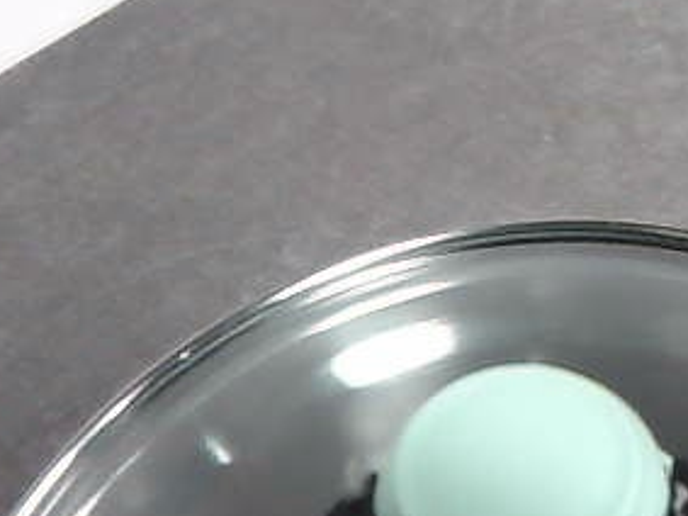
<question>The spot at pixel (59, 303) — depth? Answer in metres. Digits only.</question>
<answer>0.41</answer>
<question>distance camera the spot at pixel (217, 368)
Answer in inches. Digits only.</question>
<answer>7</answer>
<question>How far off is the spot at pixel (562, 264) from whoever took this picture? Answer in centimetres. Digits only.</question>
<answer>19</answer>
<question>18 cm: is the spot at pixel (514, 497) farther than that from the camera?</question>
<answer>no</answer>
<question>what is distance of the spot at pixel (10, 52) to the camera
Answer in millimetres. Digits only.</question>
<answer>525</answer>
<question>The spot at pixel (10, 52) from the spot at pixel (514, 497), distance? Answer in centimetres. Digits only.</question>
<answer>46</answer>
